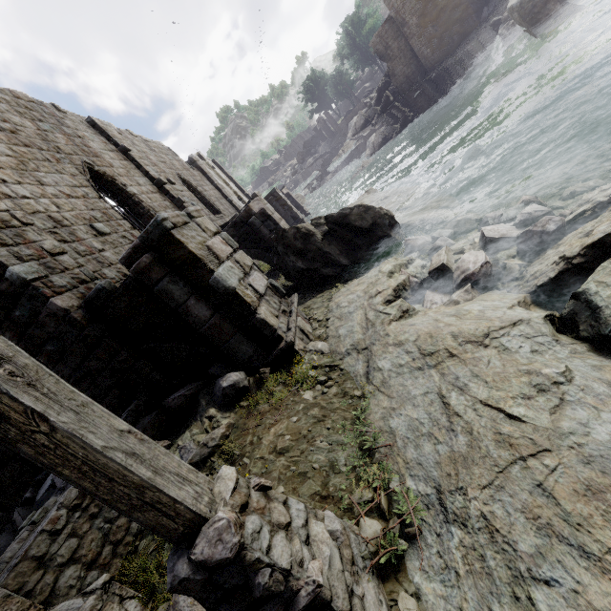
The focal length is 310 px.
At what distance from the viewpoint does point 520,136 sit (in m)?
11.2

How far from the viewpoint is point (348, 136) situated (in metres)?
48.0

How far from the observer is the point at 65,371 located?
562cm

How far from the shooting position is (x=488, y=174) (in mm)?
10195

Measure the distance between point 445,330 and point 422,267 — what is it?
10.4 ft

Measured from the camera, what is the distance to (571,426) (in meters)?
2.34

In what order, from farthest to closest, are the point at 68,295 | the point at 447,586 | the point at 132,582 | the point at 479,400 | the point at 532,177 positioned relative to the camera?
the point at 532,177
the point at 68,295
the point at 132,582
the point at 479,400
the point at 447,586

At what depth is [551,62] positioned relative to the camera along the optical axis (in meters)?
15.0

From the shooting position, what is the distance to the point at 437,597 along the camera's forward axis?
2203 millimetres

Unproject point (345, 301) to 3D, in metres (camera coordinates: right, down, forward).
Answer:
(0.97, -0.11, 7.48)

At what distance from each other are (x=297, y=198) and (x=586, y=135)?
29628 mm

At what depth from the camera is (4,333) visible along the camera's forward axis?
530cm

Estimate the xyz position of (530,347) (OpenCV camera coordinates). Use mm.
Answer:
(2419, 457, 3287)

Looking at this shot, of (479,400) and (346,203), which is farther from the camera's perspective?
(346,203)

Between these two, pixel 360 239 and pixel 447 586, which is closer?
pixel 447 586

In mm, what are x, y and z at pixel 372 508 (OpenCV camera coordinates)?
(655, 1974, 2973)

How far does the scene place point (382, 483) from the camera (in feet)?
10.5

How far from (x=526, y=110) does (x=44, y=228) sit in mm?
17791

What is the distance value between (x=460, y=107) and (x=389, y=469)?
25.9 meters

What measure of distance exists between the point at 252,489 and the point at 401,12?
41334 millimetres

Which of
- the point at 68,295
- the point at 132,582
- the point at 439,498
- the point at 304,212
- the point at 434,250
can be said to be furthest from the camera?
the point at 304,212

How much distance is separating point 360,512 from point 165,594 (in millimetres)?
1878

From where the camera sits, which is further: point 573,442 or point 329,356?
point 329,356
